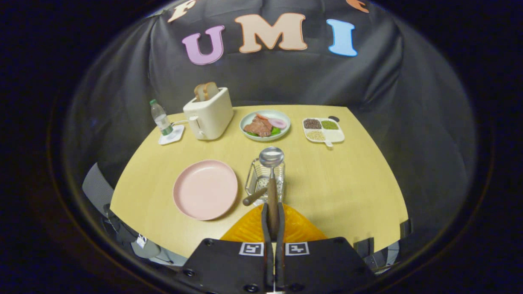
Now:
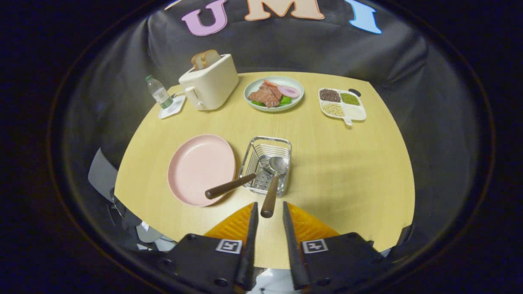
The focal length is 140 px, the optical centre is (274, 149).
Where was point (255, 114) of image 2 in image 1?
[250, 144]
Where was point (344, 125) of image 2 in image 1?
[326, 147]
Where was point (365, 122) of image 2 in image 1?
[344, 142]
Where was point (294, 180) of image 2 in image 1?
[288, 195]
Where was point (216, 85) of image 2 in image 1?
[216, 117]
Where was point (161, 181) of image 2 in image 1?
[164, 200]
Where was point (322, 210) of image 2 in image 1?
[317, 217]
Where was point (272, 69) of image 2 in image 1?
[262, 103]
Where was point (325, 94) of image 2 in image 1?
[308, 123]
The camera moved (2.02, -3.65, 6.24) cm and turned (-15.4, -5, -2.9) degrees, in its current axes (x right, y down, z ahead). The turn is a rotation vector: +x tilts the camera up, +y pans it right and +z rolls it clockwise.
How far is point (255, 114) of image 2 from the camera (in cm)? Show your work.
Match in image 1: (250, 144)
Lens distortion: too large to triangulate
Depth ≈ 41.8 cm
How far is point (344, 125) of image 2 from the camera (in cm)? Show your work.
Match in image 1: (326, 147)
Lens distortion: too large to triangulate
Depth ≈ 37.8 cm
